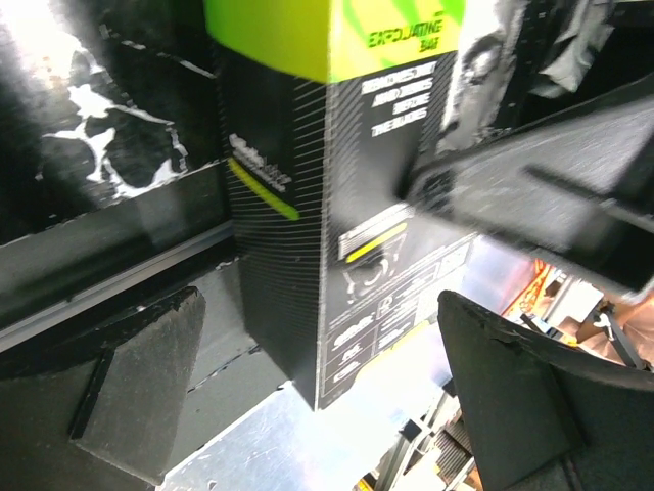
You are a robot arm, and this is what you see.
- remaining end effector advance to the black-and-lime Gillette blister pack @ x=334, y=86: 0.6cm
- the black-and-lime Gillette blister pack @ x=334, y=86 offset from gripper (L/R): 0.3cm to the right
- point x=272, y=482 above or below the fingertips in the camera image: below
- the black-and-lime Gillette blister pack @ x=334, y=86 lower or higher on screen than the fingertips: higher
